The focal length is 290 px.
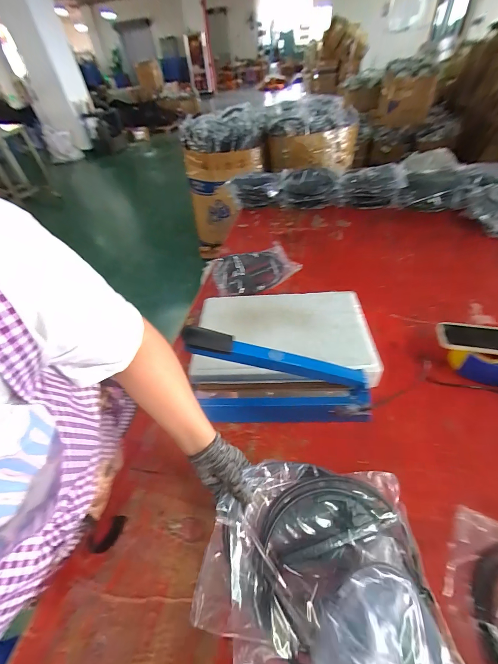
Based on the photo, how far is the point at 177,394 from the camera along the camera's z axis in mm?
409

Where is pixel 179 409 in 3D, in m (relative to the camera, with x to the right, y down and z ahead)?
(-0.100, 0.111, 0.410)

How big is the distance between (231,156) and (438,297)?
5.837ft

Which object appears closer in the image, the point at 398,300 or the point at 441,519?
the point at 441,519

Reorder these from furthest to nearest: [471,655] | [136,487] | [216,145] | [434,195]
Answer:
1. [216,145]
2. [434,195]
3. [136,487]
4. [471,655]

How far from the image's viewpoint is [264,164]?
6.589ft

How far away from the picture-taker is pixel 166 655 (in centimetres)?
39.3

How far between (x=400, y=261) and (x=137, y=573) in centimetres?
112.0

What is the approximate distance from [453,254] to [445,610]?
100.1 cm

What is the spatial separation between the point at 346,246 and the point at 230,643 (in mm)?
1137

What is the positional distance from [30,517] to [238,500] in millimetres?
285

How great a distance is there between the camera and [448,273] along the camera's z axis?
3.061 ft

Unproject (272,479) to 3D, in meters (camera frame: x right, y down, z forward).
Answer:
(0.039, 0.248, 0.480)

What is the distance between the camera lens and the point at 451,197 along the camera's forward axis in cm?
124.6

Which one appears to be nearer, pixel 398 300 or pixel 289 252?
pixel 398 300

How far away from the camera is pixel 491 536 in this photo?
443mm

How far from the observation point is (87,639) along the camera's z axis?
1.346 feet

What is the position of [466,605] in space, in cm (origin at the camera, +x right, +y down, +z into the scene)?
(30.6, 38.6, 40.3)

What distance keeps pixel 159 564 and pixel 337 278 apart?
897mm

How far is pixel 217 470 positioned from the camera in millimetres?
426

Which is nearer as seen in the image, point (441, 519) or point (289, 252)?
point (441, 519)

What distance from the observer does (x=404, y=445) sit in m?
0.561

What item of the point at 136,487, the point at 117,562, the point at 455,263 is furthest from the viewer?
the point at 455,263
